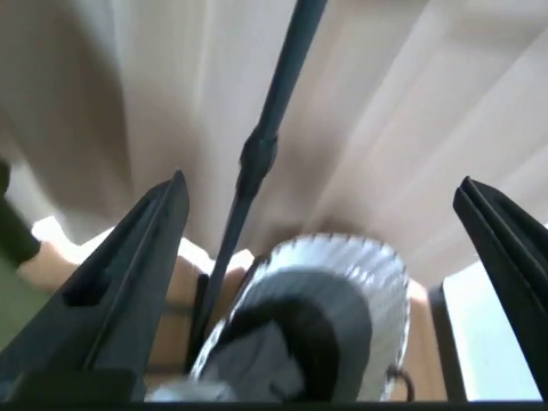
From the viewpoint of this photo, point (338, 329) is 94.7 cm away.
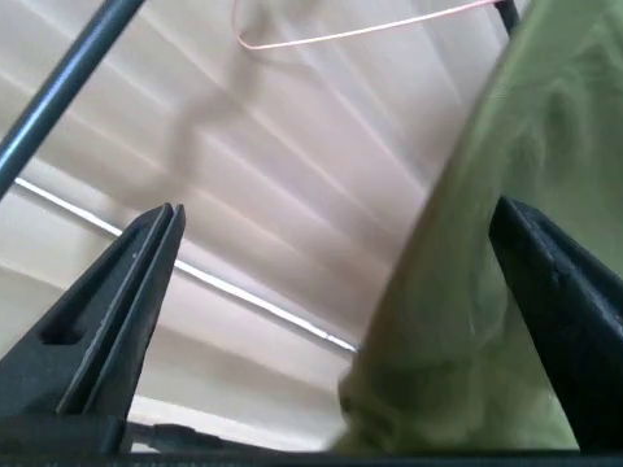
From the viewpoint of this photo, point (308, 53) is 68.4 cm away.
